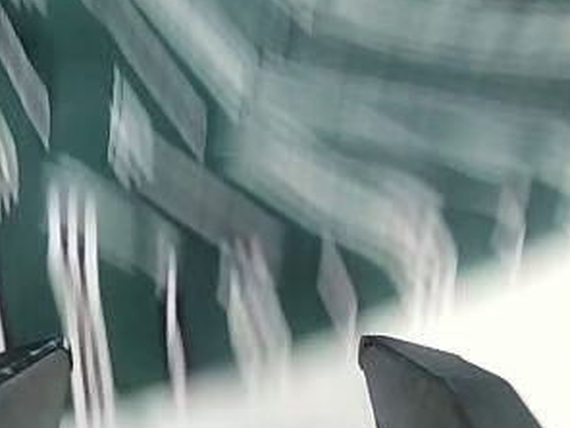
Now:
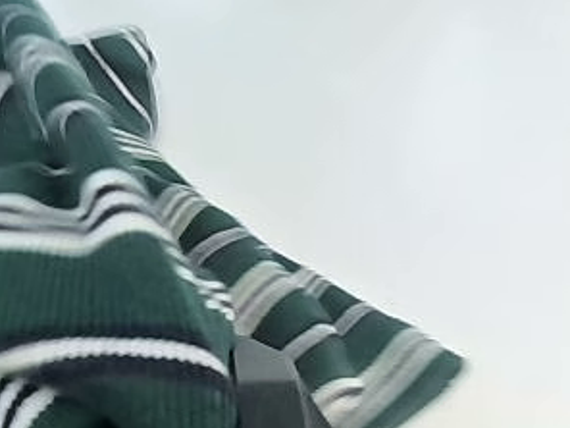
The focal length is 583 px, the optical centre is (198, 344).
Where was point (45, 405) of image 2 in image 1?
moved
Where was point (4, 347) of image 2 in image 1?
moved
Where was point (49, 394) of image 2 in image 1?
moved
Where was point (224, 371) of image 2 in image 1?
moved
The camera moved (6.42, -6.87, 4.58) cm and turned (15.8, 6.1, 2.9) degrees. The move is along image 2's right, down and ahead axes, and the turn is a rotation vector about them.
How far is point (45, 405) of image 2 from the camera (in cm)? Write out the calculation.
In image 1: it moved, so can't triangulate
Estimated depth ~ 6.7 cm
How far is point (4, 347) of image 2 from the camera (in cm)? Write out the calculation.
In image 1: it moved, so can't triangulate
Estimated depth ~ 6.9 cm
